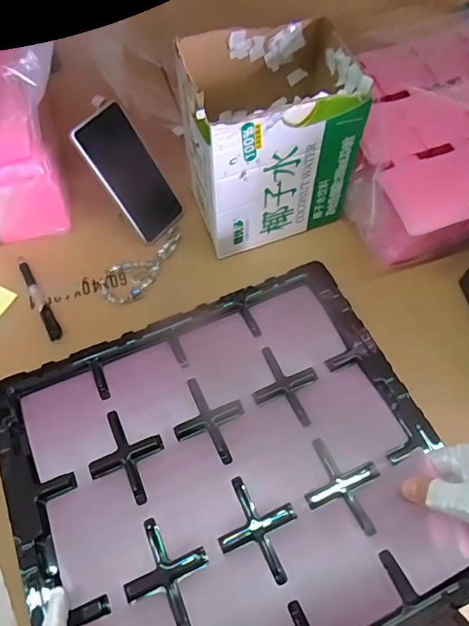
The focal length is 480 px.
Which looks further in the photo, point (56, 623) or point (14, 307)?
point (14, 307)

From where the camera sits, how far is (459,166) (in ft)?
1.86

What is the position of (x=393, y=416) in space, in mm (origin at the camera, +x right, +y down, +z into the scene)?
(149, 97, 448)

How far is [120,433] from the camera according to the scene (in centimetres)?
45.0

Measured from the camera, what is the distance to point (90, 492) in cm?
42.4

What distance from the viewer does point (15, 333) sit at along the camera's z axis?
57.5 centimetres

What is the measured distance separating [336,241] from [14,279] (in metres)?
0.42

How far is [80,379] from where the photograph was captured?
474 mm

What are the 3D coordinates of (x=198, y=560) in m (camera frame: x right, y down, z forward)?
(-0.030, 0.204, 0.394)

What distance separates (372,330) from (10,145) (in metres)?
0.47

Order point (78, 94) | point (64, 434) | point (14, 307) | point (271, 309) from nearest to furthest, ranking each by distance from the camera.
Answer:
point (64, 434) < point (271, 309) < point (14, 307) < point (78, 94)

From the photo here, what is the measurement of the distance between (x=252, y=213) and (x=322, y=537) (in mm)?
360

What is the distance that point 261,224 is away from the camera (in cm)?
60.2

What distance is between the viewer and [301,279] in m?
0.52

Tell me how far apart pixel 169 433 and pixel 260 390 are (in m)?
0.10

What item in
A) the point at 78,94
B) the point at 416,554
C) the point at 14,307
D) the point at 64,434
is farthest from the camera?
the point at 78,94

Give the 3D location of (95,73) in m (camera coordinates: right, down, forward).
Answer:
(-0.226, -0.390, 0.779)

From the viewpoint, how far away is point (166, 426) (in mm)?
453

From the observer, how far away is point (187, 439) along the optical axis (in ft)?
1.47

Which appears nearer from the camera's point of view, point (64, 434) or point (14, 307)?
point (64, 434)

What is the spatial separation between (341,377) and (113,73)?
2.095 feet

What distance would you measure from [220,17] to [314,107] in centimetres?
66.2
